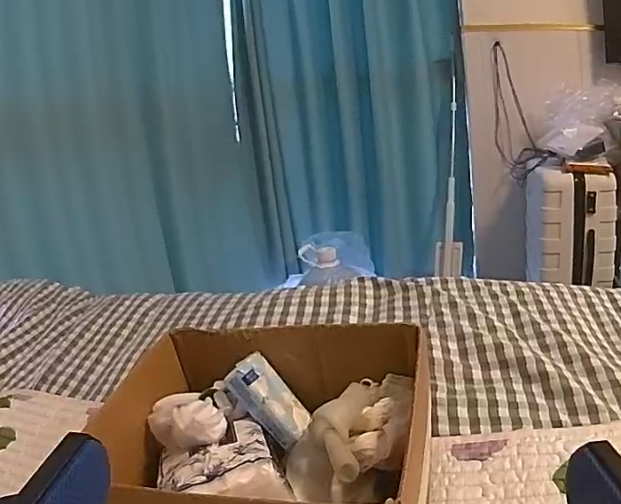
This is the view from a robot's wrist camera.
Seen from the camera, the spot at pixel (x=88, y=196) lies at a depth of 1.41 meters.
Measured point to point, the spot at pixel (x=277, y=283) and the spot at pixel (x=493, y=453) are 2.14 meters apart.
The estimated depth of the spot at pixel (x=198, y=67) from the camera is 1.95 meters.
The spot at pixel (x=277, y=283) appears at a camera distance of 2.52 meters.
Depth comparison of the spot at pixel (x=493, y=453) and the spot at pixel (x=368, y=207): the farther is the spot at pixel (x=368, y=207).
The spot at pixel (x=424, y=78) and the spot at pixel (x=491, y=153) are 0.41 meters apart.
